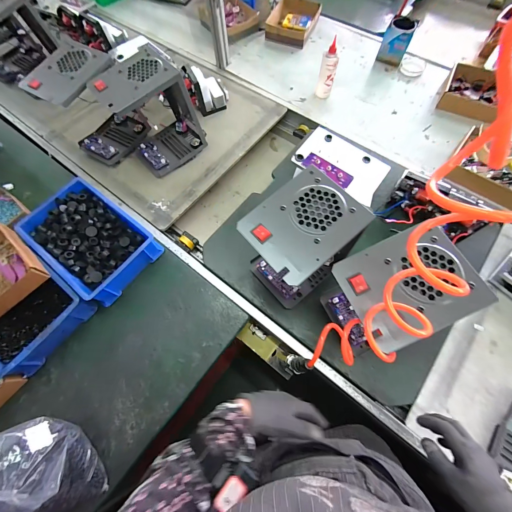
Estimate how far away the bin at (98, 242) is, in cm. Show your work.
Edge pixels: (48, 199), (132, 282)
Physical span ≈ 29.8 cm
Apparent span = √((132 - 48)² + (282 - 199)²) = 118 px
Focal length ≈ 260 px
Depth = focal length × physical span / apparent span = 260 × 29.8 / 118 = 65.7 cm
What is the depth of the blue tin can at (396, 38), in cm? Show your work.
Edge pixels: (407, 16), (385, 63)
Physical span ≈ 19.4 cm
Apparent span = √((407 - 385)² + (63 - 16)²) = 52 px
Depth = focal length × physical span / apparent span = 260 × 19.4 / 52 = 97.0 cm
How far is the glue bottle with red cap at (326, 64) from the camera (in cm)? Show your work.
Edge pixels: (335, 35), (321, 99)
Physical span ≈ 21.4 cm
Apparent span = √((335 - 321)² + (99 - 35)²) = 66 px
Depth = focal length × physical span / apparent span = 260 × 21.4 / 66 = 84.3 cm
